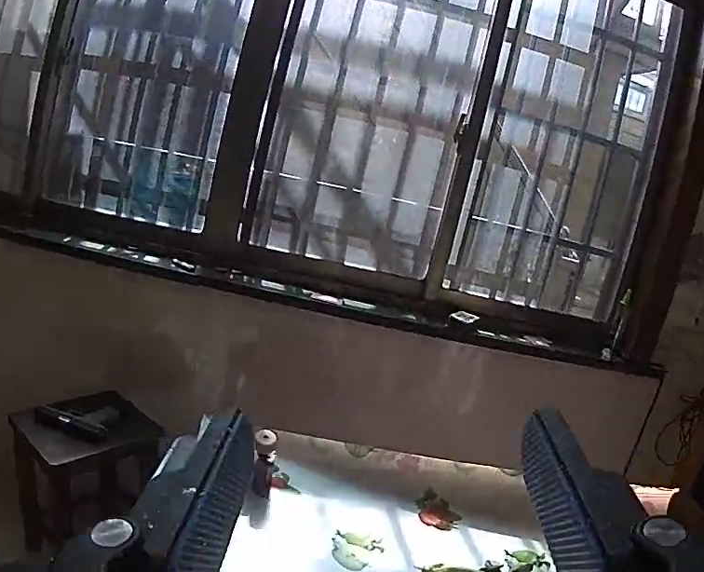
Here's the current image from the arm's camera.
In three-dimensional space, how far apart are the surface at [594, 70] and the surface at [108, 25]? Report lengths in meters. Round it. 1.4 m
Where along the depth axis is the surface at [484, 361], counting from the camera? Report lengths in meters. Round it. 1.5 m
Estimate how far from the lens the surface at [80, 476] is. Report lengths in meters. Round it. 1.3 m
Could you estimate how far the surface at [594, 70] is from the camera? Report lengths in meters. Round it. 1.5 m
distance camera the surface at [92, 181]
Report lengths in meters. Round it. 1.6 m
